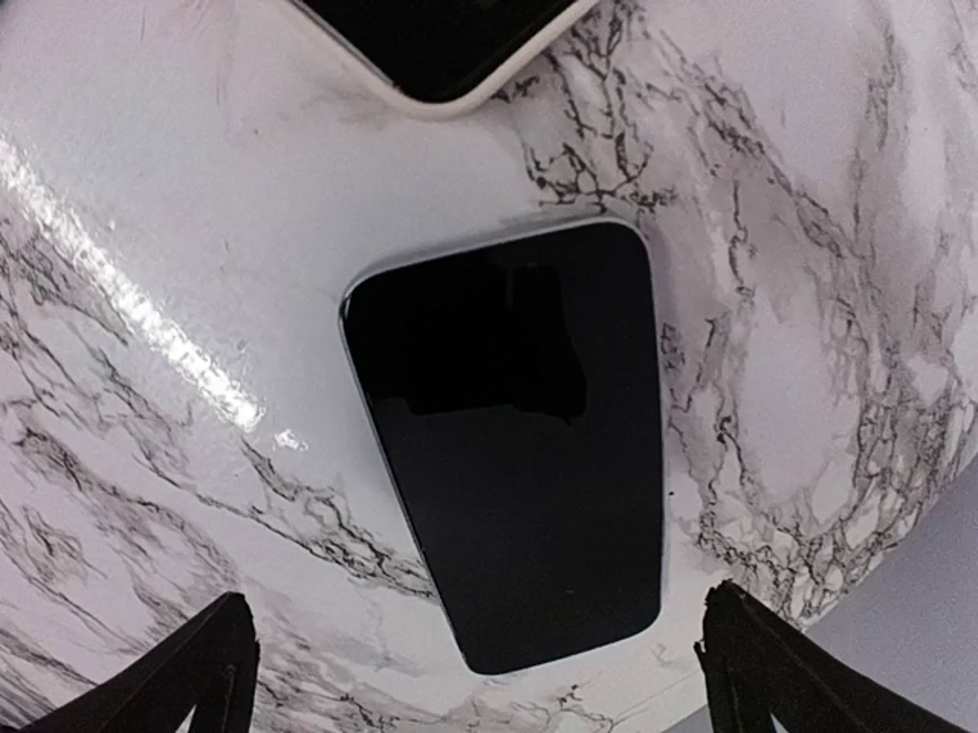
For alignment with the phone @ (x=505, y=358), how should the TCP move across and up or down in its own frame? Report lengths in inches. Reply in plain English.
Aligning the claw with the phone @ (x=505, y=358) in the gripper's frame takes 0.2in right and 1.4in up.
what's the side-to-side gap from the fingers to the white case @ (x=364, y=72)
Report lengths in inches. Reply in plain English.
Lining my fingers up with the white case @ (x=364, y=72) takes a sideways move of 0.9in left.
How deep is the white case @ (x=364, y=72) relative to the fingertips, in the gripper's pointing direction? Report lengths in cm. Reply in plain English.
Projected onto the approach axis, the distance from the fingertips to the white case @ (x=364, y=72) comes to 4.3cm.
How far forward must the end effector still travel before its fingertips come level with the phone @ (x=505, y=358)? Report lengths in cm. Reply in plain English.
Only counting the approach direction, the phone @ (x=505, y=358) is forward of the fingertip plane by 4.5cm.
